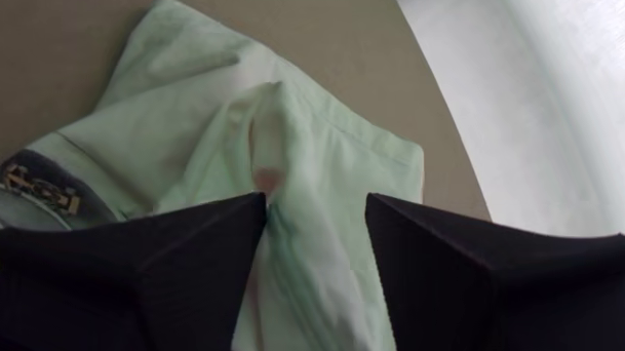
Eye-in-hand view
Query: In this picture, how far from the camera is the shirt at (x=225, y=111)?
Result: 6.7 in.
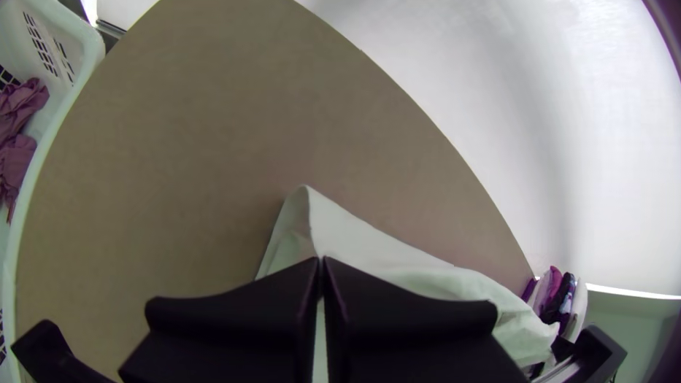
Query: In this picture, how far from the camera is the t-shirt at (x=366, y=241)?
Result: 8.7 in.
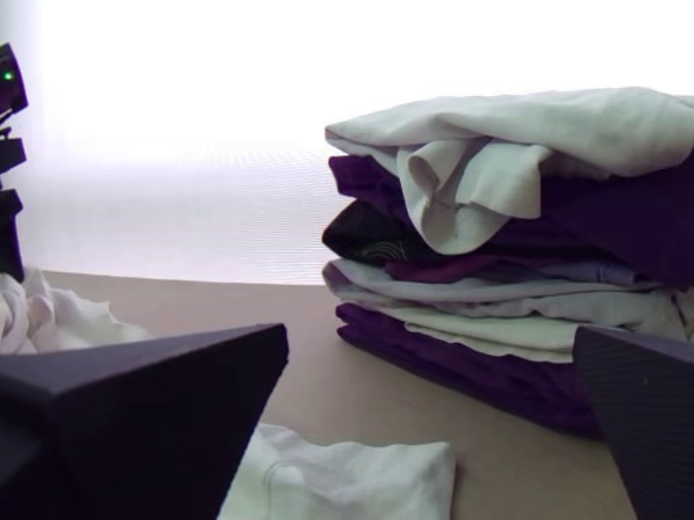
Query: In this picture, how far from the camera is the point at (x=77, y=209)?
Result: 28.8 in.
